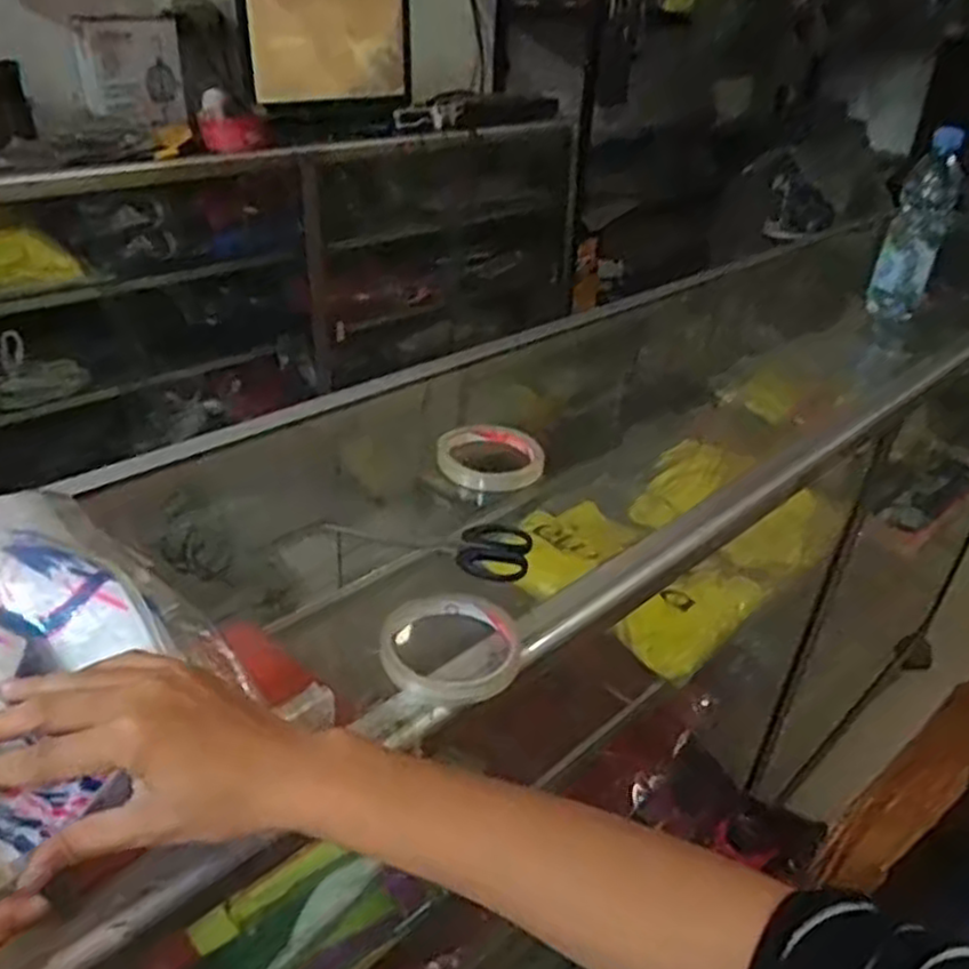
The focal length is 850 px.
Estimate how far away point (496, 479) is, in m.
0.742
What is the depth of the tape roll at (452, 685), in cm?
53.8
